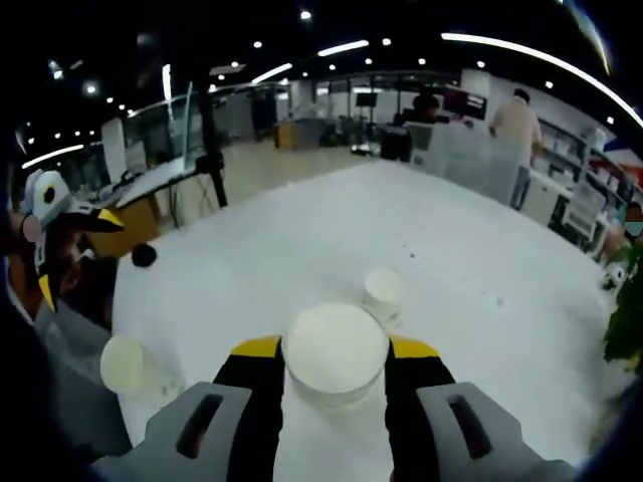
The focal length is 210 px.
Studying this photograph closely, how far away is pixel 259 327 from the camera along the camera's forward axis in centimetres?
27.3

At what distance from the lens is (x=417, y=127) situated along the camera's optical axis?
166.8 centimetres

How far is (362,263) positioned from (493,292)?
26.6cm

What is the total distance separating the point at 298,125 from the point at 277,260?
4.965m

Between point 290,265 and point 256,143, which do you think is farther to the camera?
point 256,143

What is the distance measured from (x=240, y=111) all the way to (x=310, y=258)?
5936 millimetres

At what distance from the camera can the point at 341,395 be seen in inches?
3.09

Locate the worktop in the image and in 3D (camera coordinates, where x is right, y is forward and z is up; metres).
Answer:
[301, 251], at (-0.059, 0.415, -0.013)

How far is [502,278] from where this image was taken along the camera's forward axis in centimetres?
33.4

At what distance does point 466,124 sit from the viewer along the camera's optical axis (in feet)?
6.604

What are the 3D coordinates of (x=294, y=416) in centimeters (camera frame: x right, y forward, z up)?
(-4.1, 17.5, -18.7)

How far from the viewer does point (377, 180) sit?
77.0cm

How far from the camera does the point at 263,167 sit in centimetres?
386.2

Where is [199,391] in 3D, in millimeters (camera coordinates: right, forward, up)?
(-45, 49, -50)

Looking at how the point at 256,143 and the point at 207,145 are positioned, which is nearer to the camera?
the point at 207,145

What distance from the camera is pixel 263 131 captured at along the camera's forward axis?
4.936 m

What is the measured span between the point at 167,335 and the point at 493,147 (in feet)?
3.835

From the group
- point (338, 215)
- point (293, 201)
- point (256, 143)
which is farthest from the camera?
point (256, 143)
